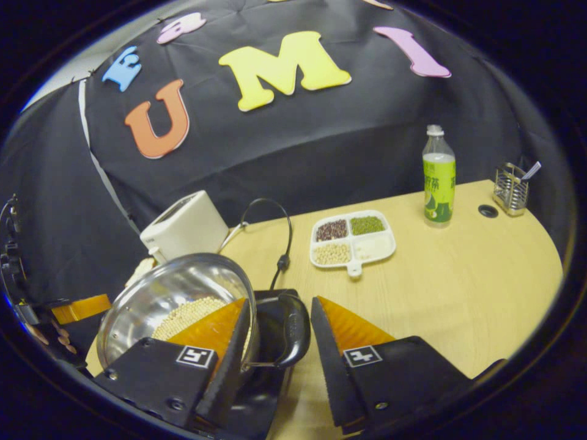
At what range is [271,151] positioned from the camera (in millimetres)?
561

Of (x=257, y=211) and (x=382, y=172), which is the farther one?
(x=257, y=211)

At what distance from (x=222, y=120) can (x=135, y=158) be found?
1.220 feet

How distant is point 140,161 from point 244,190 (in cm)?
43.0

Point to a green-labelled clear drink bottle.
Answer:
(438, 178)

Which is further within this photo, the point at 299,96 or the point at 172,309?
the point at 299,96

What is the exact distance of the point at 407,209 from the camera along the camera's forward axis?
408 mm

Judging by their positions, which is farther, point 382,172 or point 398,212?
point 382,172

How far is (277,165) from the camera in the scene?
582 mm

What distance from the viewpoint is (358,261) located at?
12.20 inches

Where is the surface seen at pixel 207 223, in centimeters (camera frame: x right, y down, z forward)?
(-21.0, 1.0, 44.8)

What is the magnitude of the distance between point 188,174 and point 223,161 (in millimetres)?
138

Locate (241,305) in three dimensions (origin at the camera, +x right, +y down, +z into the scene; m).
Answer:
(-0.037, 0.070, 0.126)

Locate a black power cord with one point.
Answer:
[283, 263]

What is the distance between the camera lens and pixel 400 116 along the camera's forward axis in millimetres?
445

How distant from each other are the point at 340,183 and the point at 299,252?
12.29 inches

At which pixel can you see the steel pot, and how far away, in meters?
(173, 290), 0.235 meters

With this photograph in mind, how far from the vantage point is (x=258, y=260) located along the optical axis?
1.327ft

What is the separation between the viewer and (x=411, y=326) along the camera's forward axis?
18.7 centimetres

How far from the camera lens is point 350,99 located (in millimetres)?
450

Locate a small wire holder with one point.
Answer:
[510,192]

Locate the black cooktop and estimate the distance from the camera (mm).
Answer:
(268, 308), 225 mm
